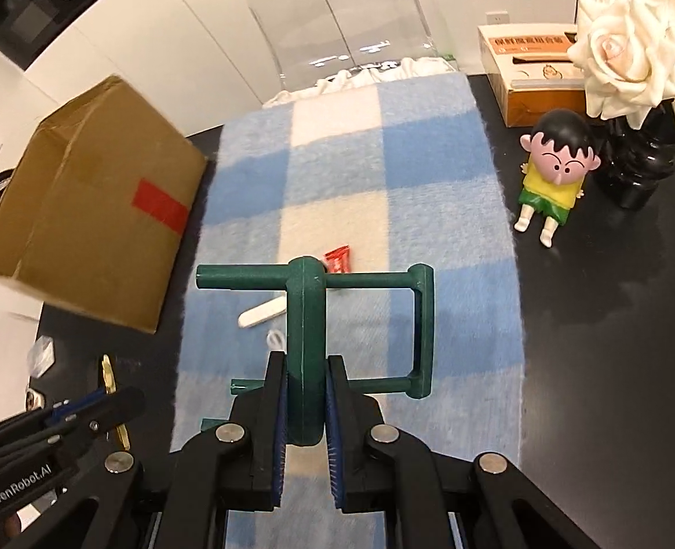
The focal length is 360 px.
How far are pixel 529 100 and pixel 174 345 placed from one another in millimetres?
522

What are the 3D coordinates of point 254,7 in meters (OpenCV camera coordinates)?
(-0.203, -0.717, 0.743)

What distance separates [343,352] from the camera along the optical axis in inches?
13.65

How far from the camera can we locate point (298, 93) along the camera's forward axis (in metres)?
0.909

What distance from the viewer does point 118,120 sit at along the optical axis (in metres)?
0.345

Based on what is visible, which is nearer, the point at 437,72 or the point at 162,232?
the point at 162,232

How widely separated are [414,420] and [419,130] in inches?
12.84

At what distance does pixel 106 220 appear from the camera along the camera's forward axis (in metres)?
0.349

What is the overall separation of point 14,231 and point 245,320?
444 millimetres

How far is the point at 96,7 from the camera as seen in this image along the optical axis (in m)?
0.747

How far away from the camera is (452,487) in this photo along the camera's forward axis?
0.062 meters

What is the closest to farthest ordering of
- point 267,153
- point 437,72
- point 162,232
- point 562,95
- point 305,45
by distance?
point 562,95 < point 162,232 < point 267,153 < point 437,72 < point 305,45

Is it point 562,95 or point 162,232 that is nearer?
point 562,95

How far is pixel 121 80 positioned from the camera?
33.8 centimetres

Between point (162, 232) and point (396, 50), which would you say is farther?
point (396, 50)

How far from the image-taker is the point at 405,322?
337 millimetres

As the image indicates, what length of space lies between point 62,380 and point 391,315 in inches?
22.72

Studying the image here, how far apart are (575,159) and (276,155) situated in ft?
1.211

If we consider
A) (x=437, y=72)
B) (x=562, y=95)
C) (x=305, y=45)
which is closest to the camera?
(x=562, y=95)

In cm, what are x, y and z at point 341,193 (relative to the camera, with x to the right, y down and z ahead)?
(0.6, -9.4, 41.0)

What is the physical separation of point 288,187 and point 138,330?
0.954 feet

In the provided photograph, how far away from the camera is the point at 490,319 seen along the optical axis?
1.020ft

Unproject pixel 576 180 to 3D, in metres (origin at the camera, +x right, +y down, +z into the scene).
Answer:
(0.223, -0.085, 0.269)
